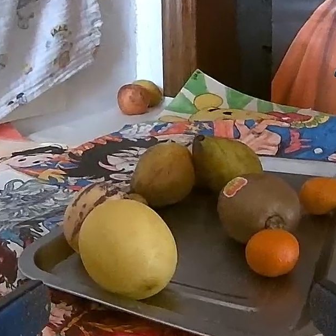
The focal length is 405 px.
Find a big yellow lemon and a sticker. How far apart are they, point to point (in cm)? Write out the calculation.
Big yellow lemon: pixel (128, 248), depth ≈ 21.3 cm
Sticker: pixel (235, 187), depth ≈ 28.2 cm
Offset in the image plane ≈ 7.3 cm
Depth offset = 28.2 − 21.3 = 6.9 cm
Distance = √(offset in the image plane² + depth offset²) = √(7.3² + 6.9²) = 10.0 cm
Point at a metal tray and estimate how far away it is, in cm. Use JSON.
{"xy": [230, 290], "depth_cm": 23.8}
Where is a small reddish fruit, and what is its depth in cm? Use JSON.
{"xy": [134, 98], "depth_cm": 74.2}
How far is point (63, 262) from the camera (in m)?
0.272
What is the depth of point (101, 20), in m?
0.696
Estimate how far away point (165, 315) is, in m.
0.197
